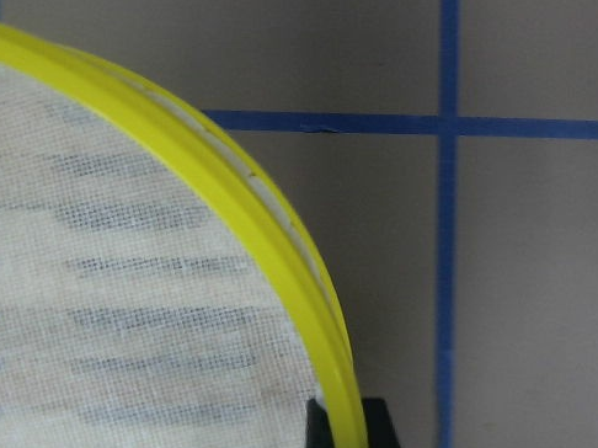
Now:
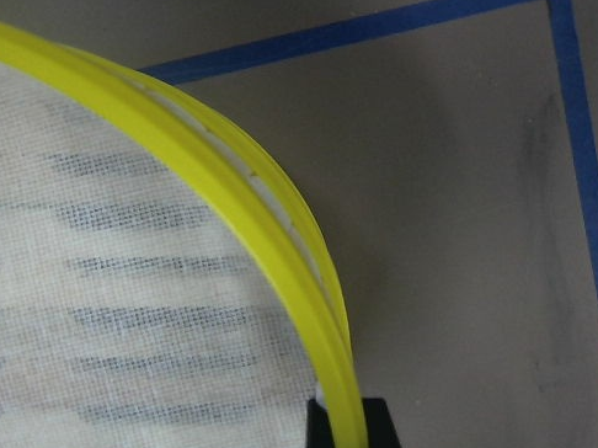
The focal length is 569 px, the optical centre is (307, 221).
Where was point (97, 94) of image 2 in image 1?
moved
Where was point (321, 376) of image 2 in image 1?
moved
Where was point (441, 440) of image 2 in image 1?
out of view
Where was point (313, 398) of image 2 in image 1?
moved
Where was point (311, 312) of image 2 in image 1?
moved
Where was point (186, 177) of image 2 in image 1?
moved
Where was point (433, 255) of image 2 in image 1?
out of view
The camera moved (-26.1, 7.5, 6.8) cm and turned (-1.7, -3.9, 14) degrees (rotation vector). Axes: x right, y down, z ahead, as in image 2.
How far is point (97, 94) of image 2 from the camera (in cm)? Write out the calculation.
In image 1: it moved, so can't triangulate
Estimated depth ~ 11.1 cm
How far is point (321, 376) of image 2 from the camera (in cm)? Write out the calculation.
In image 1: it moved, so can't triangulate
Estimated depth ~ 12.3 cm
